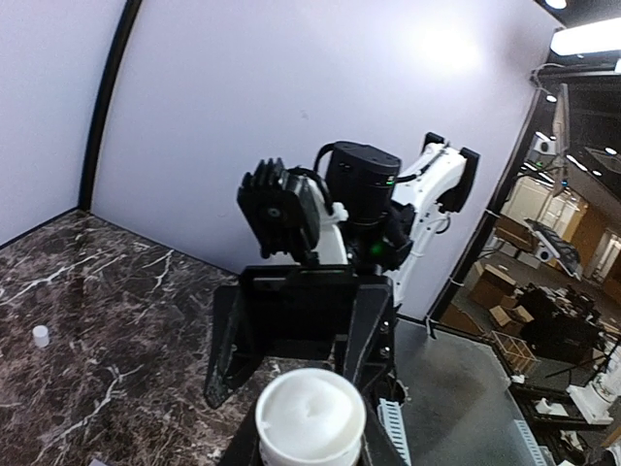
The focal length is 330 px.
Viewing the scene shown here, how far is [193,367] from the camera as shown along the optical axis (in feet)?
1.543

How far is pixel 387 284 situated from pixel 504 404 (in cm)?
71.9

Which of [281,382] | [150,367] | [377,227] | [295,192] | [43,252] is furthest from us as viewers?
[43,252]

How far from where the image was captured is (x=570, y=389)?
2.278ft

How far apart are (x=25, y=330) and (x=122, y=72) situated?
0.636 m

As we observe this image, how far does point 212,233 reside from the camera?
815 mm

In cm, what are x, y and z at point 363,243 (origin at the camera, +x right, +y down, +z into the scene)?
(5.6, 0.8, 30.4)

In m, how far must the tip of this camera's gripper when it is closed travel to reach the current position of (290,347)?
0.141

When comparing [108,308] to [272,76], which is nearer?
[108,308]

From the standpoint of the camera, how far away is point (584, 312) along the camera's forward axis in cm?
267.0

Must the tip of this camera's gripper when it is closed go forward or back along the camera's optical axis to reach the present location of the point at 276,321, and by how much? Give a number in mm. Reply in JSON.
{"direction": "forward", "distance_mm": 135}

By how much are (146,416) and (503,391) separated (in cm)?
79.5

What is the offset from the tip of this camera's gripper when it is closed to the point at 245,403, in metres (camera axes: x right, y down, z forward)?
(-0.087, 0.195, 0.353)

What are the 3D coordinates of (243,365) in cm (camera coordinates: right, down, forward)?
(-3.9, 8.5, 20.4)

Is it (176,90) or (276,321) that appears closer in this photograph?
(276,321)

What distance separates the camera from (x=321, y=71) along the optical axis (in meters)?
0.667

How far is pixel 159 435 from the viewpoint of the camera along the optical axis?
0.340 metres

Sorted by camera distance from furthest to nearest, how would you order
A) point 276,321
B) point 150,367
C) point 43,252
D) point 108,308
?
point 43,252
point 108,308
point 150,367
point 276,321

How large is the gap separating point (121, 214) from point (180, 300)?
0.383 meters

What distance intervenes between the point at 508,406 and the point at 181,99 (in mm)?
1068

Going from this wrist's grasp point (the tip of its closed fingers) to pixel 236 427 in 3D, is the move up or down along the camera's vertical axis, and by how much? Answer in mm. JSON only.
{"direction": "down", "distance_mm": 209}

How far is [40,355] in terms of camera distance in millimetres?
348

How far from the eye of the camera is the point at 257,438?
7.3 centimetres

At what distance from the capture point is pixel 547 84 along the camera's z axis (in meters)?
0.580

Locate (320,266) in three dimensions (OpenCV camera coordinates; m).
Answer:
(0.012, 0.021, 0.220)

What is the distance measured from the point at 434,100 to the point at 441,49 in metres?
0.125

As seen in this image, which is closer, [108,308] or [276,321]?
[276,321]
